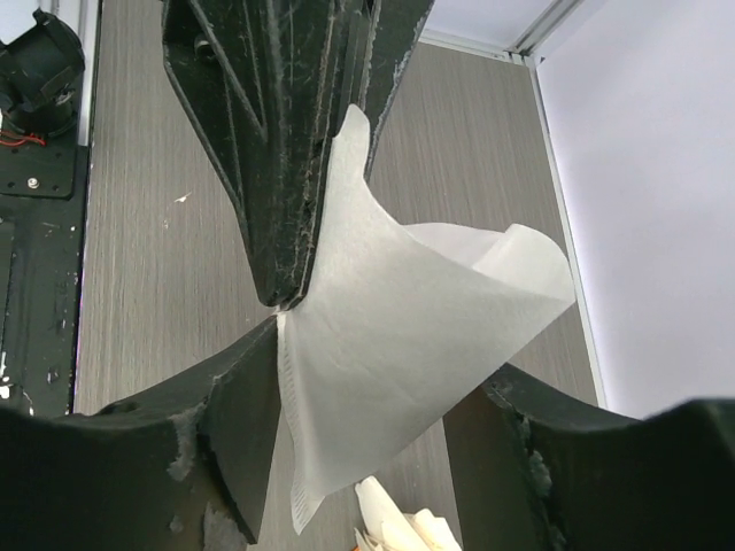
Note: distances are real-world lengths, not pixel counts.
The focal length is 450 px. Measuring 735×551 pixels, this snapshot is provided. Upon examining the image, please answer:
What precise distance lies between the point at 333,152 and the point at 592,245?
0.755 m

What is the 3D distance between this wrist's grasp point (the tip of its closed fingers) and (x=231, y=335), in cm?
40.9

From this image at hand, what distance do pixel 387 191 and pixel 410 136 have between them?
0.109m

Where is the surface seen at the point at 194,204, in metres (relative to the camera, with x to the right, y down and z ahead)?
(-0.213, -0.086, 0.547)

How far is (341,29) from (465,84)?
756 mm

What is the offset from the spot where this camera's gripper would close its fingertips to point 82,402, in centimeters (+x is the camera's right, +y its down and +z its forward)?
(-28.9, 11.2, 30.3)

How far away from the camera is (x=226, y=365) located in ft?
0.325

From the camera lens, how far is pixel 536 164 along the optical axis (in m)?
0.785

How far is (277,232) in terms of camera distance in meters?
0.102

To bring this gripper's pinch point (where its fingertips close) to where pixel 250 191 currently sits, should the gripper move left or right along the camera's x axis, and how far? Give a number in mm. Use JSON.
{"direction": "left", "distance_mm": 27}

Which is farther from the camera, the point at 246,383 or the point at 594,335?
the point at 594,335

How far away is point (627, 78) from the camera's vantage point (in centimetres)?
69.1

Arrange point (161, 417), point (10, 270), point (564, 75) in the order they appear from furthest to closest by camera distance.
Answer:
point (564, 75) → point (10, 270) → point (161, 417)

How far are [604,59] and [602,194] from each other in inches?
8.76

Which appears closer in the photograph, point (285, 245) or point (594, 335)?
point (285, 245)

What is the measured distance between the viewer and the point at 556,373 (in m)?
0.681

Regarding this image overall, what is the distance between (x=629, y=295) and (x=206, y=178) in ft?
2.082

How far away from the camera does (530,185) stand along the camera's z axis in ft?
2.510

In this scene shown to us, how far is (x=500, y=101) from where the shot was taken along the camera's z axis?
792mm

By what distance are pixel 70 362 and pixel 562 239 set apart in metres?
0.718

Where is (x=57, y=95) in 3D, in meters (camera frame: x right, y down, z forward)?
(-0.311, -0.179, 0.444)

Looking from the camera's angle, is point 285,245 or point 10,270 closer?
point 285,245

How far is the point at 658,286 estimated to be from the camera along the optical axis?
64.3 cm

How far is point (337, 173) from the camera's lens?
98mm

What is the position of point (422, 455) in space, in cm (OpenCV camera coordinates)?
(6.7, 22.9, 56.9)

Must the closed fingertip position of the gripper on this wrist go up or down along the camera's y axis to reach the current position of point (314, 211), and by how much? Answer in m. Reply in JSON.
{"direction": "up", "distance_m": 0.032}

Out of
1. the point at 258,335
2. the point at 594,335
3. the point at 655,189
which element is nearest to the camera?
the point at 258,335
